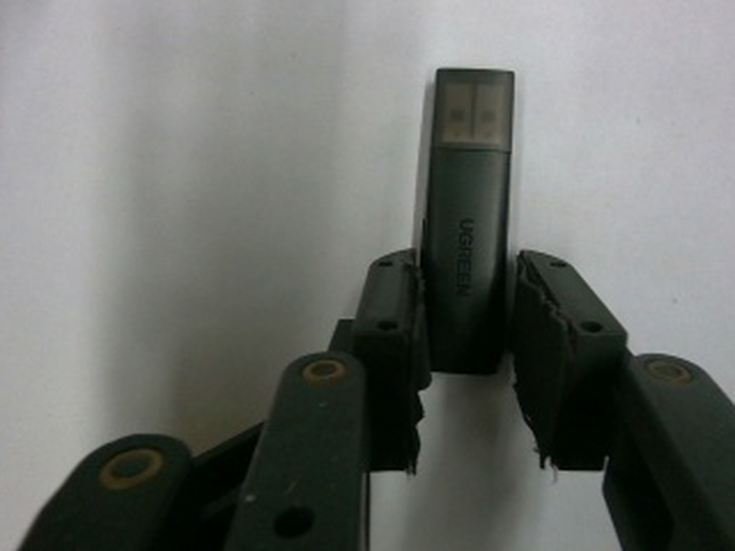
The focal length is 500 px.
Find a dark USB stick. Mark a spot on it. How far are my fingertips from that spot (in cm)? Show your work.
Where the fingertips would meet: at (463, 309), depth ~ 11.4 cm
Dark USB stick: at (465, 221), depth ~ 8.9 cm
Forward = object depth - fingertip depth = 8.9 - 11.4 = -2.5 cm
Right of the fingertips ~ -0.2 cm
Down from the fingertips ~ -1.7 cm
Distance = sqrt(forward**2 + right**2 + down**2) = sqrt((-2.5)**2 + (-0.2)**2 + (-1.7)**2) = 3.0 cm
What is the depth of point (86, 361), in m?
0.115
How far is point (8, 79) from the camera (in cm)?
10.9
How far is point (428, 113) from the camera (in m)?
0.105
